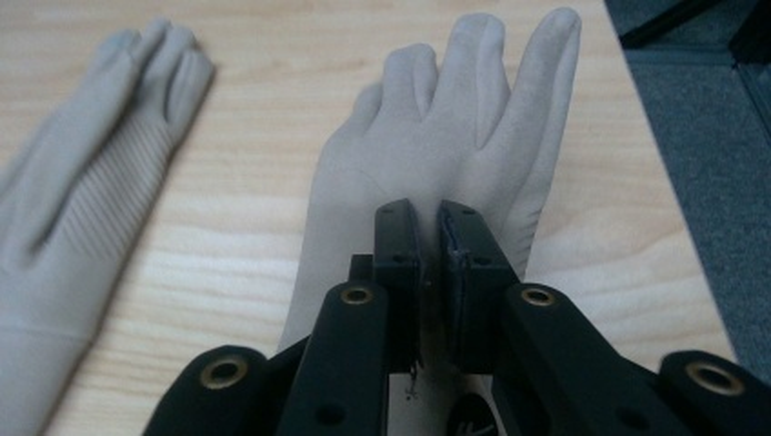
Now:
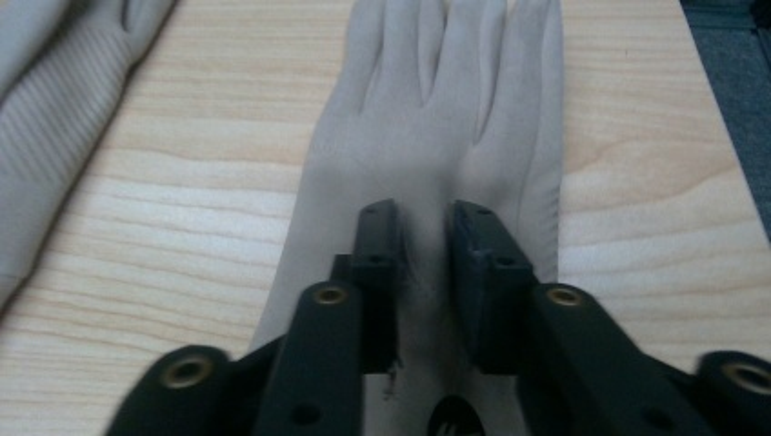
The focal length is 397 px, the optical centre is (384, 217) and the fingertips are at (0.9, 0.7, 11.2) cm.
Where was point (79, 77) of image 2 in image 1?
[130, 164]
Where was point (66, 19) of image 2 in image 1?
[121, 117]
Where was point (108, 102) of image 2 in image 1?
[153, 183]
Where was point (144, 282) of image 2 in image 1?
[189, 341]
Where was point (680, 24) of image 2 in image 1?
[634, 100]
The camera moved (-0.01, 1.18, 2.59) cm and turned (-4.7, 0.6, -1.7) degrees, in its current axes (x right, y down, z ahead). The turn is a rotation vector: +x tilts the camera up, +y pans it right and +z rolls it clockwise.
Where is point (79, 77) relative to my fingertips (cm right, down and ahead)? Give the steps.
Same point in image 1: (130, 164)
Lens distortion: small
Without the rotation = (130, 164) rotated by (4.7, -0.6, 1.7) degrees = (122, 122)
Disparity in y = 122 − 77 = 45 px
Pixels from centre = 122 − 217 = -95 px
Depth = (focal length × move down − pixels from centre × move ahead) / disparity = (397 × 1.18 − (-95) × 2.59) / 45 = (468.46 − (-246.05)) / 45 = 714.51 / 45 = 15.9 cm
Right of the camera ≈ -12.4 cm
Down from the camera ≈ -5.7 cm
From the fingertips = (right, down, depth) − fingertips = (-12.4, -5.7, 15.9) − (0.9, 0.7, 11.2) = (-13.3, -6.4, 4.7) cm
Between the fingers? no
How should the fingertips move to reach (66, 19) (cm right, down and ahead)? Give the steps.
Same point in image 1: (121, 117)
Lens distortion: small
Without the rotation = (121, 117) rotated by (4.7, -0.6, 1.7) degrees = (112, 73)
Disparity in y = 73 − 19 = 54 px
Pixels from centre = 73 − 217 = -144 px
Depth = (focal length × move down − pixels from centre × move ahead) / disparity = (397 × 1.18 − (-144) × 2.59) / 54 = (468.46 − (-372.96)) / 54 = 841.42 / 54 = 15.6 cm
Right of the camera ≈ -12.6 cm
Down from the camera ≈ -7.9 cm
From the fingertips = (right, down, depth) − fingertips = (-12.6, -7.9, 15.6) − (0.9, 0.7, 11.2) = (-13.5, -8.6, 4.4) cm
Between the fingers? no
